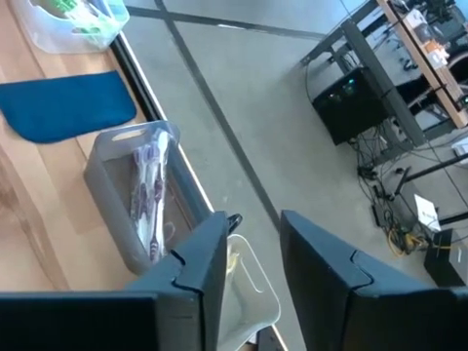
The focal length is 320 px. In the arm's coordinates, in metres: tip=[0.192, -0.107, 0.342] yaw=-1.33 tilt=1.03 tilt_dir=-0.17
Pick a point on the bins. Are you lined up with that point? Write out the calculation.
Bins: at (120, 210)
Spot straight below the gripper: (66, 323)
Offset right in the picture ≈ 0.023 m
Offset up in the picture ≈ 0.130 m
Picture right, in the arm's axes = (cos(yaw), sin(yaw)) = (cos(-1.33), sin(-1.33)) = (0.238, -0.971)
Picture up, in the arm's axes = (-sin(yaw), cos(yaw)) = (0.971, 0.238)
Move = offset right × picture right + offset up × picture up = 0.023 × (0.238, -0.971) + 0.130 × (0.971, 0.238) = (0.132, 0.009) m
New position = tip + move = (0.192, -0.107) + (0.132, 0.009) = (0.324, -0.098) m
Length of the move = √(0.132² + 0.009²) = 0.132 m
Lined up (within 0.02 m)? 0.132 ≥ 0.02, so no
